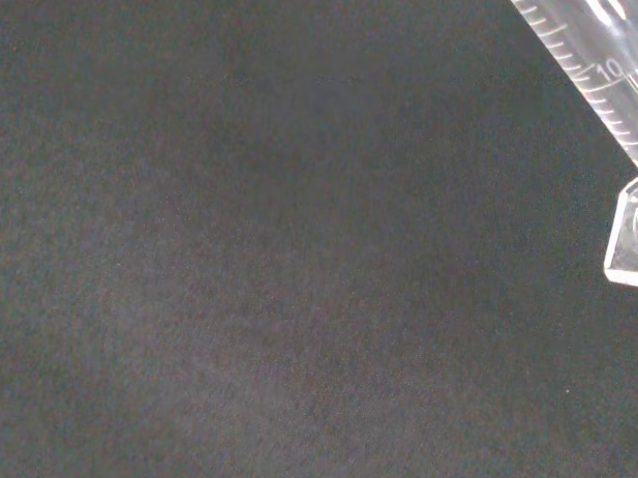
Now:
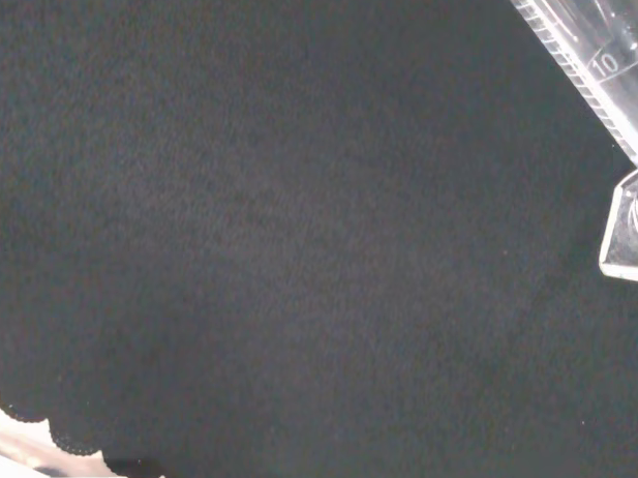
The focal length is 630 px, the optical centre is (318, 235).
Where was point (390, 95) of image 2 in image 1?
[417, 196]
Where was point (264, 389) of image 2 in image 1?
out of view
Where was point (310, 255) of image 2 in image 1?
[323, 383]
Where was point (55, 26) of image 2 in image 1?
[68, 123]
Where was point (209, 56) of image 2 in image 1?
[221, 153]
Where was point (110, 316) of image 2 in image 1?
[83, 450]
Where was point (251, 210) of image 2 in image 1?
[256, 324]
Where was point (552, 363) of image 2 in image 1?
out of view
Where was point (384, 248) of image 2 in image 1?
[412, 379]
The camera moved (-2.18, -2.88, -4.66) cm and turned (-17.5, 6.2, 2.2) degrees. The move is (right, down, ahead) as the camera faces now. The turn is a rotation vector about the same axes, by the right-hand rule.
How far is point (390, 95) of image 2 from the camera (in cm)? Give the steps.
Match in image 1: (417, 196)
Lens distortion: small
Without the rotation = (417, 196) rotated by (17.5, -6.2, -2.2) degrees = (346, -9)
Parallax in y = -9 − 95 = -104 px
Pixels from centre = -9 − 235 = -244 px
Depth = (focal length × move down − pixels from centre × move ahead) ÷ parallax = (630 × (-2.88) − (-244) × (-4.66)) ÷ (-104) = (-1814.4 − 1137.04) ÷ (-104) = -2951.44 ÷ (-104) = 28.4 cm
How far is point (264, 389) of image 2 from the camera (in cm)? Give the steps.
Match in image 1: out of view, so can't triangulate
Estimated depth ≈ 32.8 cm
